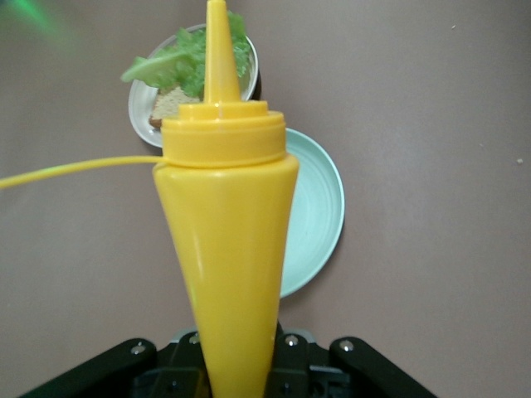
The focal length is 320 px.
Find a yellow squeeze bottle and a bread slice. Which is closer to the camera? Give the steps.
Yellow squeeze bottle: pixel (226, 180), depth ≈ 8.5 cm
Bread slice: pixel (168, 99), depth ≈ 44.1 cm
Compare the depths: 8.5 < 44.1
Closer to the camera: yellow squeeze bottle
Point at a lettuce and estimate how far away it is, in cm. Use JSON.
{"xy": [177, 64], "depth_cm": 43.0}
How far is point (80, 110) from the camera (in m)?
0.528
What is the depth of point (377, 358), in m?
0.106
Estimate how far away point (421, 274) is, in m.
0.301
